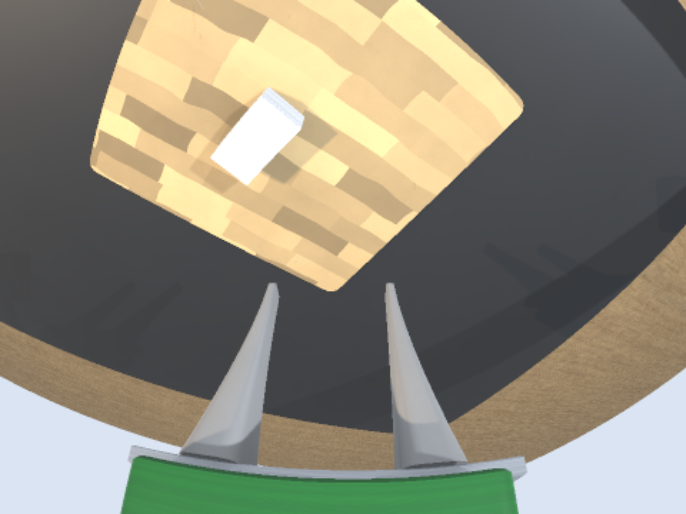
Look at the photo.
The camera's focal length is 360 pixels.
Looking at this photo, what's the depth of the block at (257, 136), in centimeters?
21.7 centimeters
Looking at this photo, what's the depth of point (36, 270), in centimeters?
34.5 centimeters
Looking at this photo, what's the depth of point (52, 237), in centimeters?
30.8 centimeters
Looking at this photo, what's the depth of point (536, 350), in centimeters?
43.5 centimeters
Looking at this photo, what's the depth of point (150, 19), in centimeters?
17.7 centimeters
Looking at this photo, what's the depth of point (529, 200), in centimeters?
27.5 centimeters
